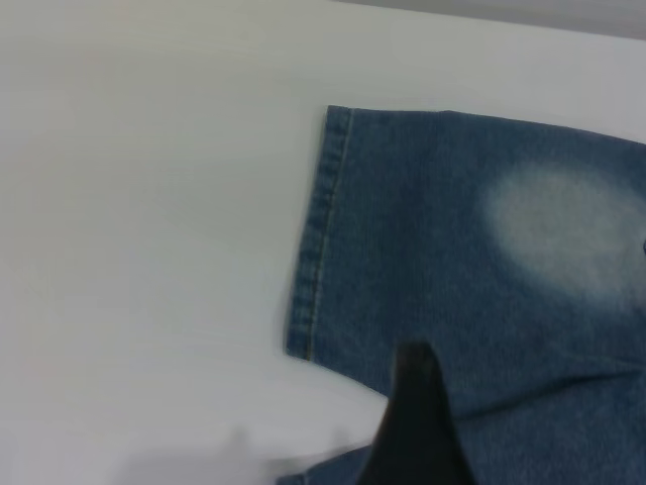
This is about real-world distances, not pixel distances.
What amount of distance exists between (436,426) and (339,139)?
0.373 m

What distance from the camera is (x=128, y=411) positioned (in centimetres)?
35.8

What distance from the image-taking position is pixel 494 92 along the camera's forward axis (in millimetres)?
496

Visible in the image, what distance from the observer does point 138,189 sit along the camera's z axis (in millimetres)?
412

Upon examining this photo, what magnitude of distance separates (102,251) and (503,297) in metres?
0.262

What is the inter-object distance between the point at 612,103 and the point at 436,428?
492 millimetres

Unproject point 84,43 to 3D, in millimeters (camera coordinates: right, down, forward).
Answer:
(-176, -148, 449)

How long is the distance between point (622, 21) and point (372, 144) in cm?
28.6

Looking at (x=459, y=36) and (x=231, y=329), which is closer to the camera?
(x=231, y=329)

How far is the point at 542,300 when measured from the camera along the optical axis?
41.8cm

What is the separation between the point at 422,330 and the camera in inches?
15.68

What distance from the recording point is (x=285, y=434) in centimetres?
36.7

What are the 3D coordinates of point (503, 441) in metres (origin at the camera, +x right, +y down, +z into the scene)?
(0.102, 0.113, 0.368)

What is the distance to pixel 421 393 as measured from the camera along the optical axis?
10.3cm

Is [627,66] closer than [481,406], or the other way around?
[481,406]

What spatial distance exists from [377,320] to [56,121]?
9.98 inches

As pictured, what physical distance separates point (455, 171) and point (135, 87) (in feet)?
0.776

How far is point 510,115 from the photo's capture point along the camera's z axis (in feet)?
1.605

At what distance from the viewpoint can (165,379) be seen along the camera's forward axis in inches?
14.49

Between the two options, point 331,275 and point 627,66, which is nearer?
point 331,275

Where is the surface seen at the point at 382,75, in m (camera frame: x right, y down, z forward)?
(0.041, -0.137, 0.484)
